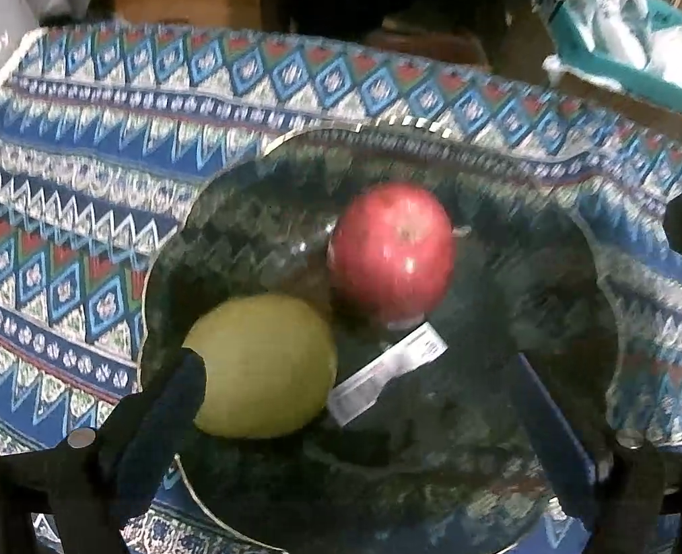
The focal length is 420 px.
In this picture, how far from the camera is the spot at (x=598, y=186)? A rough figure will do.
24 centimetres from the camera.
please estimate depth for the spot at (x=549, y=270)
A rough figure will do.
Around 22 centimetres.
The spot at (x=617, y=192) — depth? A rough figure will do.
Roughly 25 centimetres from the viewpoint.
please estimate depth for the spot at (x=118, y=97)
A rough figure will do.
That's 29 centimetres.
